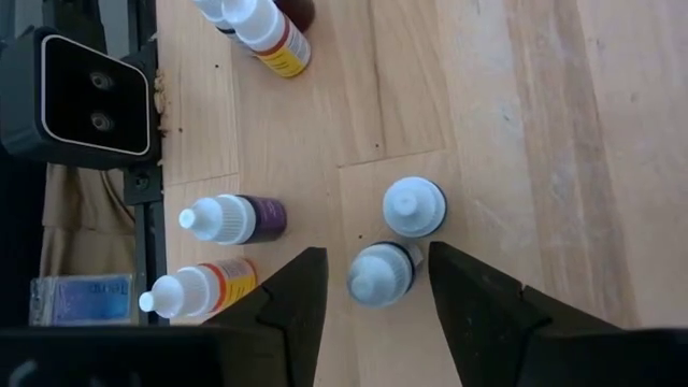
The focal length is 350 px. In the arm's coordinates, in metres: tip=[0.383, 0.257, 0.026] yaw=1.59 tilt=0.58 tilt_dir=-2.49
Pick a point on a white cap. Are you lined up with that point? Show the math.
White cap: pixel (218, 218)
Going straight down, the gripper lands at: (379, 254)
Gap right in the picture ≈ -0.048 m
Gap up in the picture ≈ 0.011 m
Picture right, in the arm's axes = (cos(yaw), sin(yaw)) = (cos(1.59), sin(1.59)) = (-0.019, 1.000)
Picture up, in the arm's axes = (-sin(yaw), cos(yaw)) = (-1.000, -0.019)
Move = gap right · picture right + gap up · picture up = -0.048 · (-0.019, 1.000) + 0.011 · (-1.000, -0.019) = (-0.010, -0.048) m
New position = tip + move = (0.383, 0.257) + (-0.010, -0.048) = (0.373, 0.209) m
Distance to move = √((-0.010)² + (-0.048)²) = 0.049 m
Lined up (within 0.02 m)? 0.049 ≥ 0.02, so no
